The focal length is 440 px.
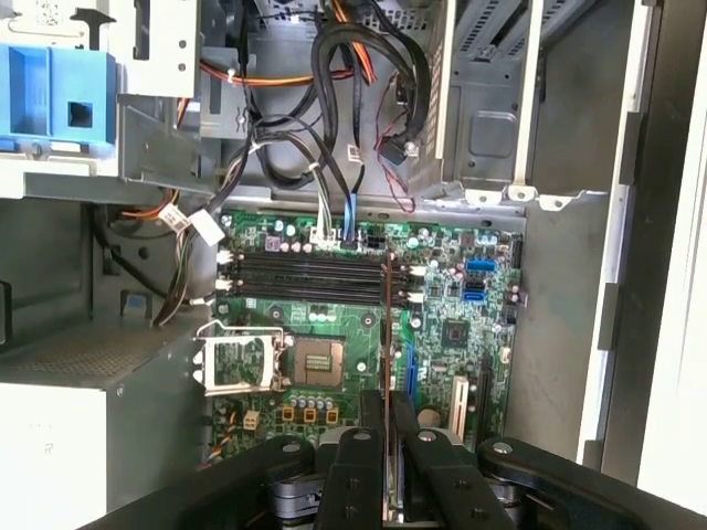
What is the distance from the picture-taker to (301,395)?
1.198 ft

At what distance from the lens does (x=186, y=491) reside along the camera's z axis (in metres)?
0.088

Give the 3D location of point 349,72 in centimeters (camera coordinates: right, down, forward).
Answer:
(-0.3, -15.0, 33.1)

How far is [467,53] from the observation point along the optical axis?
0.329 meters

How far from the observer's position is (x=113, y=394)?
0.225 meters

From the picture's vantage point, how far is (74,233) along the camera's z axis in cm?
33.7

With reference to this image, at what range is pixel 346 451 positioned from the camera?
10.4 cm

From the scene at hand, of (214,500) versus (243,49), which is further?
(243,49)

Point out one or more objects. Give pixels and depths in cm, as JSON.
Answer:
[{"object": "motherboard", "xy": [331, 320], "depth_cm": 35.8}]

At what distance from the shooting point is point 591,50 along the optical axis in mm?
257

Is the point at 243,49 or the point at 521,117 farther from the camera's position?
the point at 243,49

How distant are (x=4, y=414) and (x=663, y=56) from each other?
353 millimetres

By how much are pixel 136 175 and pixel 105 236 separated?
0.566 ft

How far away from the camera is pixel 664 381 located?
20.3 cm

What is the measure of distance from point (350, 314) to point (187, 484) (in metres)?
0.268

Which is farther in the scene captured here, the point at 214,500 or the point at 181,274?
the point at 181,274

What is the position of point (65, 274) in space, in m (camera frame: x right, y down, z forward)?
(-0.222, 0.004, 0.332)

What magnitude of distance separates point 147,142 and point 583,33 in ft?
0.865
